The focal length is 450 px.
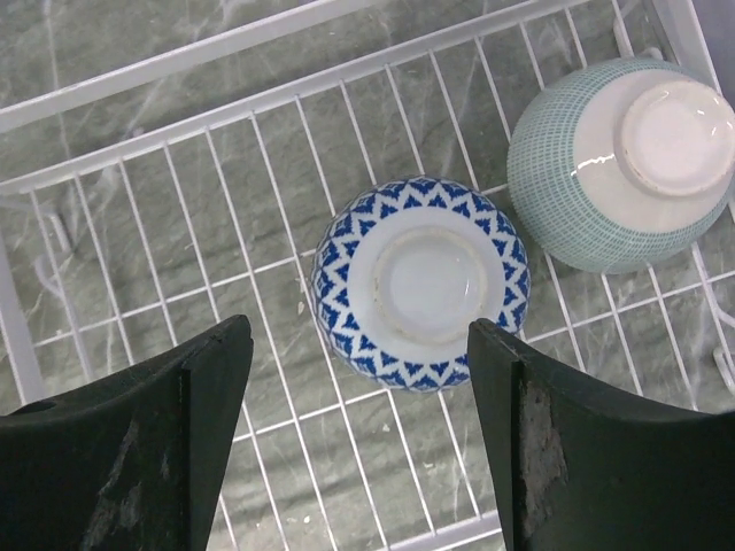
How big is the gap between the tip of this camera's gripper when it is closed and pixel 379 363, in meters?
0.07

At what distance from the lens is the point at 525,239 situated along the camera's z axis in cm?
29.2

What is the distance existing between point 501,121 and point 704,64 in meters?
0.11

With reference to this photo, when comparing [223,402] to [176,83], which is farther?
[176,83]

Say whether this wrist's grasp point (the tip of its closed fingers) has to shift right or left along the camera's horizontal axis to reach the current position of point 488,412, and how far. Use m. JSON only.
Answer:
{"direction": "right", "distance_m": 0.033}

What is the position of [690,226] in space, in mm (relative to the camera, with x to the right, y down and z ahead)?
(146, -21, 208)

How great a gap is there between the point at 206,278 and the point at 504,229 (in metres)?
0.19

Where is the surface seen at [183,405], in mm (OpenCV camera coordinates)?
(-42, 29, 98)

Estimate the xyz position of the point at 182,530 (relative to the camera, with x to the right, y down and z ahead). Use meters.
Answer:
(-0.042, 0.056, 0.097)

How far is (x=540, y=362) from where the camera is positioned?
10.1 centimetres

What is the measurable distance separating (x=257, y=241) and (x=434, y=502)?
20.4 centimetres

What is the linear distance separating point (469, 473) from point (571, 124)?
0.22 m

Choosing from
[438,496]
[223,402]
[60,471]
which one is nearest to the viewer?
[60,471]

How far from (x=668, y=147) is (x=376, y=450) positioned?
232 millimetres

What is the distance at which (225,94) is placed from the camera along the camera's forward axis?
29.7 cm

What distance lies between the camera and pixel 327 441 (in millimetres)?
292

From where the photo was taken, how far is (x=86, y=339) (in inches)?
11.63

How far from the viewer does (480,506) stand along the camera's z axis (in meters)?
0.29

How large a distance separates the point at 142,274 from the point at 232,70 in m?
0.15

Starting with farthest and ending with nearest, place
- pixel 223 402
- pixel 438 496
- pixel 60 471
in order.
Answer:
pixel 438 496
pixel 223 402
pixel 60 471

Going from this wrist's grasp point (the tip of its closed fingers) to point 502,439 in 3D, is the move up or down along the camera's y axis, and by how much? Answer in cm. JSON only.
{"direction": "down", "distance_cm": 2.4}

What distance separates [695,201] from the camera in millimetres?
199

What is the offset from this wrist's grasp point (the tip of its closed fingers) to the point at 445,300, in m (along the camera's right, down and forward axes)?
(0.035, -0.004, 0.057)

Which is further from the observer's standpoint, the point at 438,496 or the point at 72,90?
the point at 438,496

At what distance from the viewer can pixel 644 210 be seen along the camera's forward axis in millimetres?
204

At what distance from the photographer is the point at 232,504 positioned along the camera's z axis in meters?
0.29

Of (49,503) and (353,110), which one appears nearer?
(49,503)
